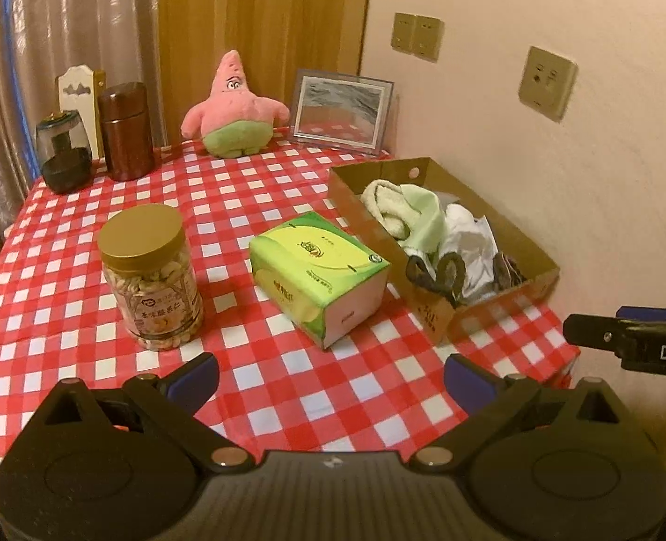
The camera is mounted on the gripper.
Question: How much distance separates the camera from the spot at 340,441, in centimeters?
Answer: 29.7 centimeters.

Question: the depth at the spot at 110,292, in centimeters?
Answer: Somewhere near 40.4 centimeters.

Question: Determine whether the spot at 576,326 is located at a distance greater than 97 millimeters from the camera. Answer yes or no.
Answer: Yes.

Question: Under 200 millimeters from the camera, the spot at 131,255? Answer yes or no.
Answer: No.

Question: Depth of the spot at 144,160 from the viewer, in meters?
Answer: It's about 0.625 meters away.

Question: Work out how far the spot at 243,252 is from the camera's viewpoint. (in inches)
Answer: About 19.0 inches.

